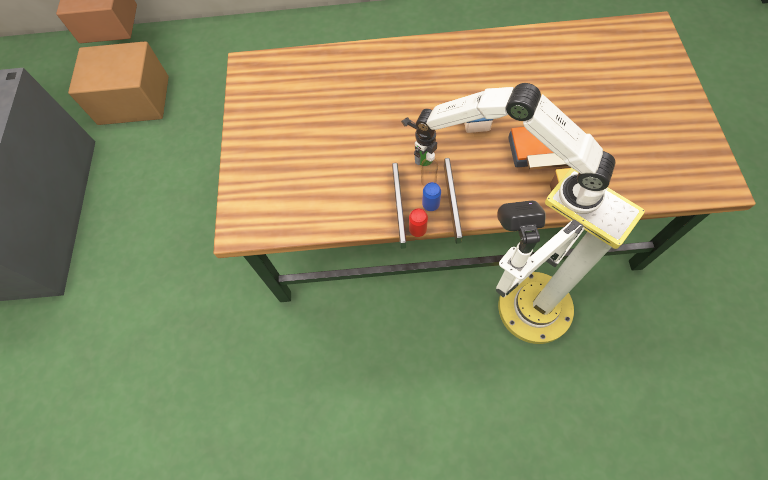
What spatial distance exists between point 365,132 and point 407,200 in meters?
0.361

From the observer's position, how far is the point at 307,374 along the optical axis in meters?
2.355

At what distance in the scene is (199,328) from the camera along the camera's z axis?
2.475 meters

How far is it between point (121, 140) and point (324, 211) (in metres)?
1.886

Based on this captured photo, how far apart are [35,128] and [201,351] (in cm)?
142.9

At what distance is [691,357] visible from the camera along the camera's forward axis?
230.6 centimetres

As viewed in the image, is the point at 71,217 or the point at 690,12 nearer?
the point at 71,217

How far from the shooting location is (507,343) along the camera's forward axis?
2.373 metres

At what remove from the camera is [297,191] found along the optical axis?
1879mm

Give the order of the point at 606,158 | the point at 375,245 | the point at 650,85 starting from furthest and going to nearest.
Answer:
the point at 375,245, the point at 650,85, the point at 606,158

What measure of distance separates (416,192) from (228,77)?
1012mm

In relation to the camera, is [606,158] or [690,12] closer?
[606,158]

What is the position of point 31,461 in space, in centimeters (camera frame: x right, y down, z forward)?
(-163.3, 102.6, 224.7)

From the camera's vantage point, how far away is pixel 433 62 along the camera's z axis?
212.1 centimetres

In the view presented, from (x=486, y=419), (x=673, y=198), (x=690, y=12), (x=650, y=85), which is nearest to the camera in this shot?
(x=673, y=198)

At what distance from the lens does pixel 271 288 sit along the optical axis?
7.576 ft

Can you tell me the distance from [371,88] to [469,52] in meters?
0.469

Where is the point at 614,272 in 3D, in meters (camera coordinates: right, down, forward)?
(1.188, 0.167, 2.499)

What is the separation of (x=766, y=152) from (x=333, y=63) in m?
2.488

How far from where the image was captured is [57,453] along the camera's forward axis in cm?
225.6

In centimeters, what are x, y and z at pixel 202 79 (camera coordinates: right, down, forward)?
(-118.8, -105.1, 317.6)

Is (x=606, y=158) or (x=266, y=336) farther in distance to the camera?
(x=266, y=336)

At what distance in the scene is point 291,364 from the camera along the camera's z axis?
2.378 metres
